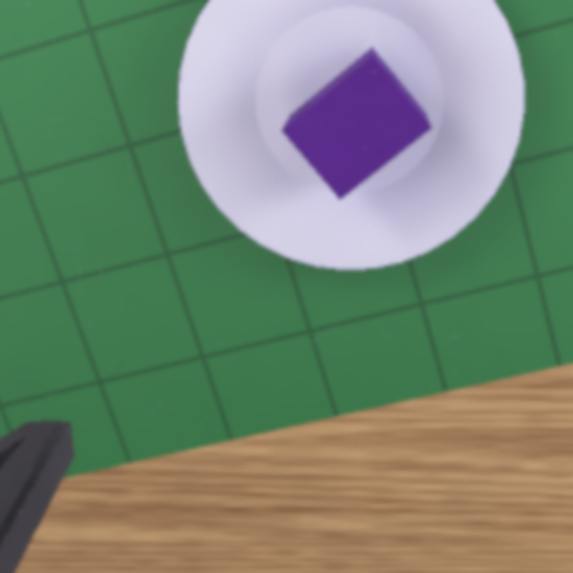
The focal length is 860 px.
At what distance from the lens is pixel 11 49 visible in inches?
15.84

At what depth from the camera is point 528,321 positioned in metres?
0.428

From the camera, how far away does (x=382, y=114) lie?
1.160 ft

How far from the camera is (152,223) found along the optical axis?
42.8 cm

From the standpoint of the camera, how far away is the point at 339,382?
44.9 centimetres

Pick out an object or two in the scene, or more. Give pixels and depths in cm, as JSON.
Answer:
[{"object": "block", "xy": [357, 124], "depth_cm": 35.6}, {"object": "plate", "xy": [306, 44], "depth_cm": 38.5}]

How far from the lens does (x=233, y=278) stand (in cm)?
43.4

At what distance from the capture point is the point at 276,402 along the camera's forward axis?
0.457 meters

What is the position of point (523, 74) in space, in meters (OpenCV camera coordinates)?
(0.109, -0.098, 0.385)

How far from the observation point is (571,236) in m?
0.410

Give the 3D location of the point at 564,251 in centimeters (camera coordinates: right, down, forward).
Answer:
(13.4, -1.8, 41.3)
